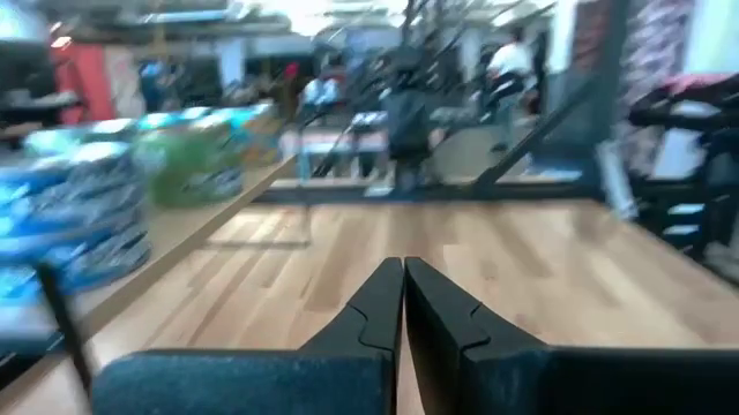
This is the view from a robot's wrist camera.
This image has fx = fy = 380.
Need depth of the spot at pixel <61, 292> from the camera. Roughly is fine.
I'd estimate 0.16 metres.
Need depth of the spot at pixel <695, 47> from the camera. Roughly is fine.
I'd estimate 2.59 metres.
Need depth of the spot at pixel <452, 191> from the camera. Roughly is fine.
I'd estimate 0.76 metres.
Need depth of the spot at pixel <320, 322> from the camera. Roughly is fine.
I'd estimate 0.40 metres.
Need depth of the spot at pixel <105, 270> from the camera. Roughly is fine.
I'd estimate 0.19 metres.
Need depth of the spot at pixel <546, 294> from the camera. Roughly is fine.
I'd estimate 0.43 metres.
